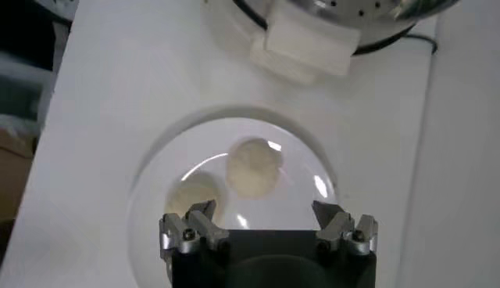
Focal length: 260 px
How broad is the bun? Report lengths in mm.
85mm.
